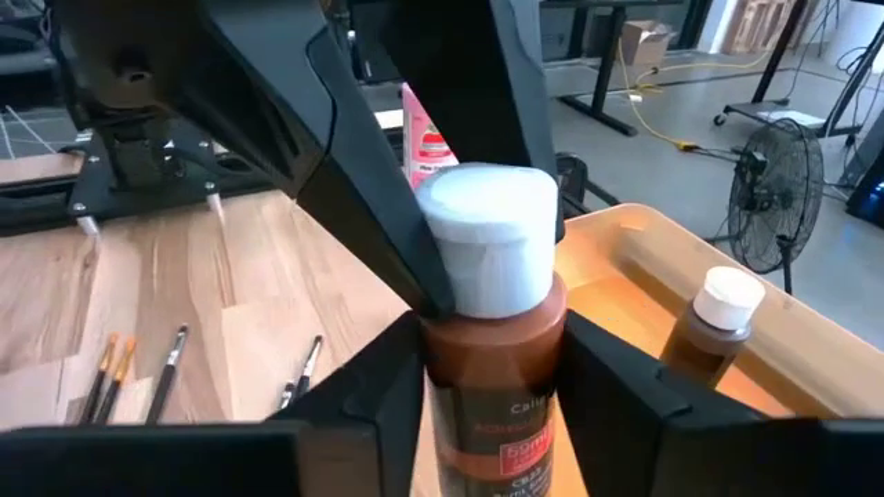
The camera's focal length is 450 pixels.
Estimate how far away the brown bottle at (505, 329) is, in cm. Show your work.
Physical span ≈ 2.7 cm
Edge pixels: (426, 334), (562, 327)
Span in the image = sqrt((562 - 426)^2 + (334 - 327)^2) = 136 px
Depth = focal length * physical span / span in the image = 450 * 2.7 / 136 = 8.9 cm
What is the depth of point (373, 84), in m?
3.362
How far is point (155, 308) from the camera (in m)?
0.335
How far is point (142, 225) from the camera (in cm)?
41.9
